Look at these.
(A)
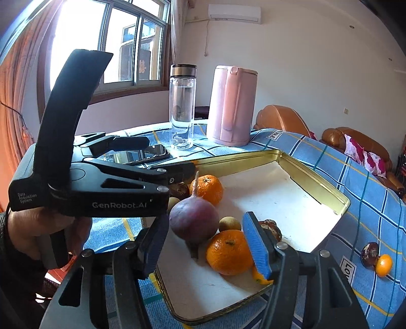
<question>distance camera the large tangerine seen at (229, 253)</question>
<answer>Roughly 12.1 cm</answer>
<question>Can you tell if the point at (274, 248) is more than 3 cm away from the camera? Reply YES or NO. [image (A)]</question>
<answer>YES</answer>
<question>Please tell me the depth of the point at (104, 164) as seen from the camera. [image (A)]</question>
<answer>Roughly 9.6 cm</answer>
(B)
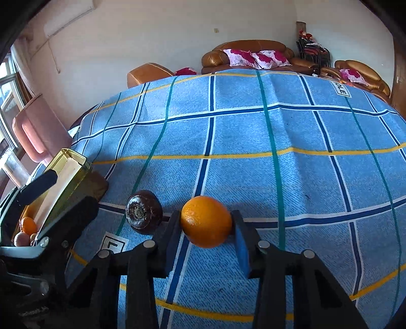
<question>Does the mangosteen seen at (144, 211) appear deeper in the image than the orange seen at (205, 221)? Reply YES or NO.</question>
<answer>YES</answer>
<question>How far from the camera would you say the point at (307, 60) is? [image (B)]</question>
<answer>Roughly 196.9 cm</answer>
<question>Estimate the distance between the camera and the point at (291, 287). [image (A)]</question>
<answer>Roughly 4.4 cm</answer>
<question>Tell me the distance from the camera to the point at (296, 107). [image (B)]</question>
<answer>Roughly 17.8 cm</answer>
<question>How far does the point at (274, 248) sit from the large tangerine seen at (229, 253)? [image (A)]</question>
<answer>Roughly 5.8 cm</answer>
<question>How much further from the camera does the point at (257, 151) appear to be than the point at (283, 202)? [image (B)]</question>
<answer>Roughly 4.4 cm</answer>
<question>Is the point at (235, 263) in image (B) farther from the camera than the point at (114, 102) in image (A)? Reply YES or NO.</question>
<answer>NO</answer>
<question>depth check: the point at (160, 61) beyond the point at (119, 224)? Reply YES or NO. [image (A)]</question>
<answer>YES</answer>
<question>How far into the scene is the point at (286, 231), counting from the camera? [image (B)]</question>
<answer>Roughly 10.6 cm</answer>
